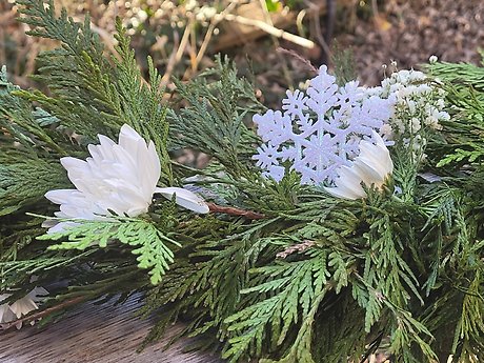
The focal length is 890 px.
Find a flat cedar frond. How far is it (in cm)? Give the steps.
Position in the image: (123, 235)
Edges: (39, 237), (173, 253)
Size in pixels = sqrt((173 - 39)^2 + (253 - 237)^2) = 135 px
Physical size ≈ 7.7 cm
Distance = focal length * physical size / size in pixels = 890 * 7.7 / 135 = 50.8 cm
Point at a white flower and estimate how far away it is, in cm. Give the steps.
Position in the image: (115, 181)
Edges: (45, 194), (197, 196)
Size in pixels = sqrt((197 - 45)^2 + (196 - 194)^2) = 152 px
Physical size ≈ 9.4 cm
Distance = focal length * physical size / size in pixels = 890 * 9.4 / 152 = 55.0 cm
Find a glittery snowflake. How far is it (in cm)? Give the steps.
Position in the image: (319, 128)
Edges: (257, 161), (389, 99)
Size in pixels = sqrt((389 - 257)^2 + (161 - 99)^2) = 146 px
Physical size ≈ 10.3 cm
Distance = focal length * physical size / size in pixels = 890 * 10.3 / 146 = 62.8 cm
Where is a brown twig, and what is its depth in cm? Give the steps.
Position in the image: (235, 212)
Edges: (208, 206), (264, 217)
Size in pixels = sqrt((264 - 208)^2 + (217 - 206)^2) = 57 px
Physical size ≈ 3.7 cm
Distance = focal length * physical size / size in pixels = 890 * 3.7 / 57 = 57.8 cm
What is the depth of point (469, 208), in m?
0.586
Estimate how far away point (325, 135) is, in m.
0.620
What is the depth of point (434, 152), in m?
0.638
